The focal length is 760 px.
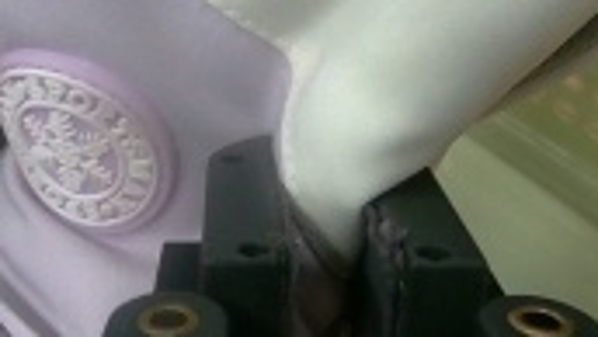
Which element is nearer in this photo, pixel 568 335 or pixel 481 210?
pixel 568 335

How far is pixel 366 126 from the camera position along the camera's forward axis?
0.289 ft

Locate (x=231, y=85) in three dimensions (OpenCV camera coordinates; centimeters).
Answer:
(-0.9, -1.0, 9.4)

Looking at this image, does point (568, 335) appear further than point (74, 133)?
No

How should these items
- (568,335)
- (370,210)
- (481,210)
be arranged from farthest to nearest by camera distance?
(481,210), (370,210), (568,335)

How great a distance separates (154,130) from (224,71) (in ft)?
0.040

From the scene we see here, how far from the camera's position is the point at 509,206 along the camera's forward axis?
0.298 m

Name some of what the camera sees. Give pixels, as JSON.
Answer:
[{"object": "round embossed badge", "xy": [78, 144]}]

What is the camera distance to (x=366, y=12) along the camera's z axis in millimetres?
86

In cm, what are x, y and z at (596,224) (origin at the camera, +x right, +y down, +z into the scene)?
(10.9, 2.1, 28.8)

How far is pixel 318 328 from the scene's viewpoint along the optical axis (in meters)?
0.098

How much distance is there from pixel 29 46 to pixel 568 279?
232 mm

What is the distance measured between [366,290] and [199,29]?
0.121ft

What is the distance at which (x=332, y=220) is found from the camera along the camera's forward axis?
0.094 metres

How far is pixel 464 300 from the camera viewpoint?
7.9 cm

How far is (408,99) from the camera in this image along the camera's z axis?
0.284 ft

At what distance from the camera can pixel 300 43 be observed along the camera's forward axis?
90 millimetres
